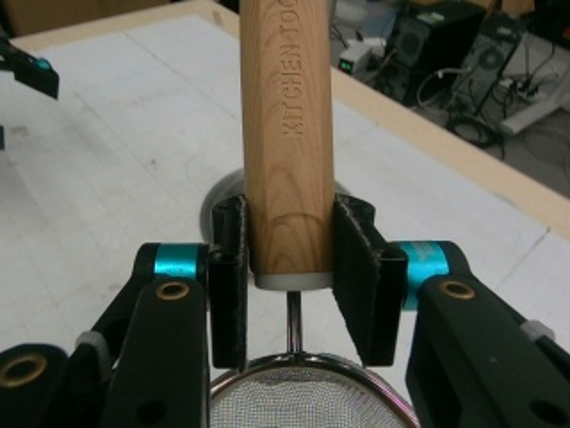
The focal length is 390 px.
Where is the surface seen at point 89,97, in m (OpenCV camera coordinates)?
(-0.236, -0.142, 0.448)

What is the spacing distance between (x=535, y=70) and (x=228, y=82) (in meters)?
2.126

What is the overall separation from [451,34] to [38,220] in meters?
1.645

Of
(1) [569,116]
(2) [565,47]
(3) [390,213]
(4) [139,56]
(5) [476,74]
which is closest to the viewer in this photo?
(3) [390,213]

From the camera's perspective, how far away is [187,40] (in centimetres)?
57.5

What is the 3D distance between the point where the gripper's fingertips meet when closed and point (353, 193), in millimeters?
275

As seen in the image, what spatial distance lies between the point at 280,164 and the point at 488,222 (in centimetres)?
33.3

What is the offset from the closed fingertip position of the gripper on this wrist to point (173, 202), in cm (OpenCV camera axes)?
(-10.0, -1.7, 23.4)

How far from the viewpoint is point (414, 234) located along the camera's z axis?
1.154 ft

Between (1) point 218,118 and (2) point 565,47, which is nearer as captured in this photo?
(1) point 218,118

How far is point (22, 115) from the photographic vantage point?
1.348ft

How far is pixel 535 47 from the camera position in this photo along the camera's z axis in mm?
2303

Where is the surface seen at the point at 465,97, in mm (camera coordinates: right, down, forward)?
(727, -473, 1635)

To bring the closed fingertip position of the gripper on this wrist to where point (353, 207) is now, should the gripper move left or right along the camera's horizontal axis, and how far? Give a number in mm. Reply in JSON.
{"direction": "right", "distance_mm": 18}

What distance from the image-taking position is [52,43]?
557 mm

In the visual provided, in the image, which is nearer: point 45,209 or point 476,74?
point 45,209

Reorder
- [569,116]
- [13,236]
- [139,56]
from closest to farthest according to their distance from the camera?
[13,236]
[139,56]
[569,116]

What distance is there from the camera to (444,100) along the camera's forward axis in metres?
1.708

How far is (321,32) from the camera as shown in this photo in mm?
102

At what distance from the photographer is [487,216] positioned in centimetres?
37.6

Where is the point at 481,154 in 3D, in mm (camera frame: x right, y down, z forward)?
(212, -65, 440)

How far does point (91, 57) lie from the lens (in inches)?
20.16

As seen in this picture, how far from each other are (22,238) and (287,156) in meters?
0.301

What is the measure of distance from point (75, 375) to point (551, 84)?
2.361 meters

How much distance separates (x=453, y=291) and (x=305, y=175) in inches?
1.69

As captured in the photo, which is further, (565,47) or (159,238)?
(565,47)

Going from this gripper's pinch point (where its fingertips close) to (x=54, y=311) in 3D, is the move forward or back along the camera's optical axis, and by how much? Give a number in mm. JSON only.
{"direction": "forward", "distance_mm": 150}
